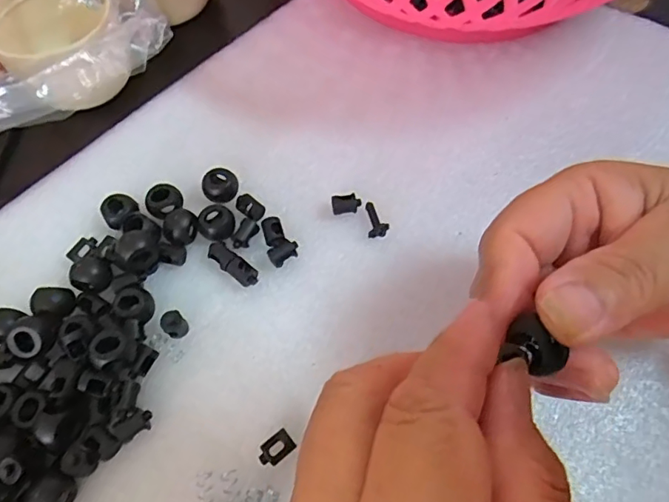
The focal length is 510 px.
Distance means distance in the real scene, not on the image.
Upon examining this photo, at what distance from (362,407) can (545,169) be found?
0.657 feet

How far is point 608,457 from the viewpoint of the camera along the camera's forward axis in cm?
20.5

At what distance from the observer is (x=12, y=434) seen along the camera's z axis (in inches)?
8.05

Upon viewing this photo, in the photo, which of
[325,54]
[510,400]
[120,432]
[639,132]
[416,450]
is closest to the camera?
[416,450]

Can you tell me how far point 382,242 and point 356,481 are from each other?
0.498ft

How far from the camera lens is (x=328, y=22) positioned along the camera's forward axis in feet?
1.054

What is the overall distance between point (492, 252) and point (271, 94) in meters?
0.186

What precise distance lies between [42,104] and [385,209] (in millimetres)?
174

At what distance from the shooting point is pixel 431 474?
0.097 meters

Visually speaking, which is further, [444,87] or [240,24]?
[240,24]

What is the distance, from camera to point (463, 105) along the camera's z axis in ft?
0.958

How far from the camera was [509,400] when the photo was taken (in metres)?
0.122

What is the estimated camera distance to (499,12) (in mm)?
251

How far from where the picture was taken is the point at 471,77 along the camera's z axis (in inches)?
11.87

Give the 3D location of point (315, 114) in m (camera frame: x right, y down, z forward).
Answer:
(-0.011, -0.078, 0.291)

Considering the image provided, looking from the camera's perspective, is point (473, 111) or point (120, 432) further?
point (473, 111)

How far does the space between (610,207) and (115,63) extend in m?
0.225

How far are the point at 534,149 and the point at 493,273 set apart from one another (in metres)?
0.142

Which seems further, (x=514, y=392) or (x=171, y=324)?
(x=171, y=324)

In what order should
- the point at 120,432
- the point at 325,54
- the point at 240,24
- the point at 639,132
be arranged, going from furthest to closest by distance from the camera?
1. the point at 240,24
2. the point at 325,54
3. the point at 639,132
4. the point at 120,432

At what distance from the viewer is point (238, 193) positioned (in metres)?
0.261

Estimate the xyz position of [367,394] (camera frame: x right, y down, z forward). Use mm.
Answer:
(8, 34, 120)

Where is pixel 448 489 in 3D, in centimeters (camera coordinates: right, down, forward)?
(2.1, 4.5, 9.5)
